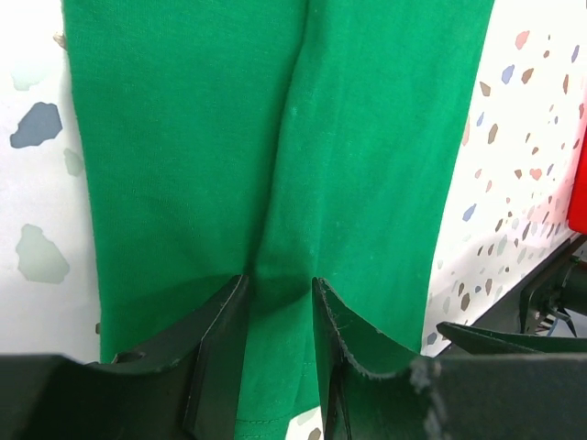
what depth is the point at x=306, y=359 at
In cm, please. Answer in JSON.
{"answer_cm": 19.4}
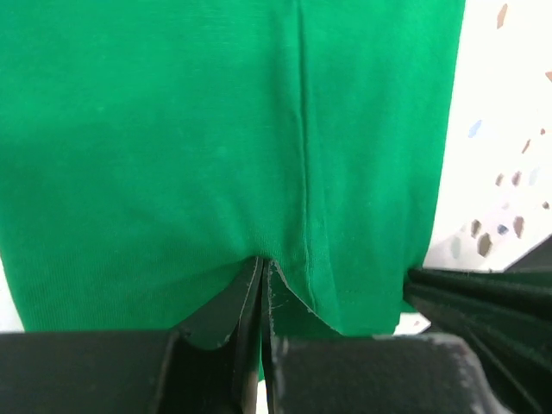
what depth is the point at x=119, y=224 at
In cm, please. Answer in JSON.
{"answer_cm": 12.1}
